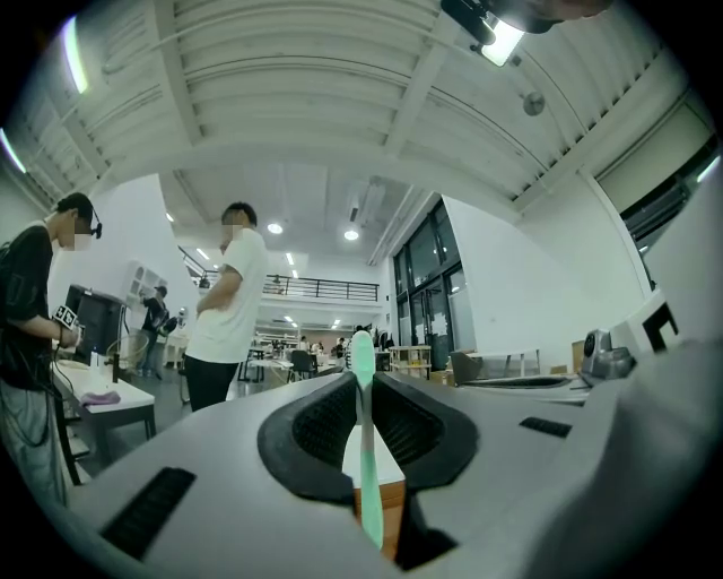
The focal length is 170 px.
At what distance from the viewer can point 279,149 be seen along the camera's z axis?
109.8 cm

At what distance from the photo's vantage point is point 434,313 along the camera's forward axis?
4.09 meters

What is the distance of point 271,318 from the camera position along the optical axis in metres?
6.74

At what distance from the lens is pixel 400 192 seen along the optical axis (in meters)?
4.87

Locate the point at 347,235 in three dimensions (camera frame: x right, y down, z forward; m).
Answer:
(-0.606, -1.931, 6.086)

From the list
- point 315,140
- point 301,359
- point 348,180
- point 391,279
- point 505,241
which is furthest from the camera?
point 391,279

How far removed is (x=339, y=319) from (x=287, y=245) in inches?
158.28

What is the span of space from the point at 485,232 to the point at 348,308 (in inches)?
208.92

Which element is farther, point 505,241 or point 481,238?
point 481,238

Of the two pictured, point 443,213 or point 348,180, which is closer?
point 443,213

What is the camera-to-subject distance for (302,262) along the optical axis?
6.93 m

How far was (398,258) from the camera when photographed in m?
6.58

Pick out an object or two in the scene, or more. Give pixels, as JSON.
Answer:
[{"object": "toothbrush", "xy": [365, 451]}]

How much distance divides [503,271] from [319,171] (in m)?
5.17

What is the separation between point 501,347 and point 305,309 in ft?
19.96

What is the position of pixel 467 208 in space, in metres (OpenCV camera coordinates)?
(1.960, -1.511, 2.767)

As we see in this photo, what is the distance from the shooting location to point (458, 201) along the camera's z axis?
2999 mm

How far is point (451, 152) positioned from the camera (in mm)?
1304
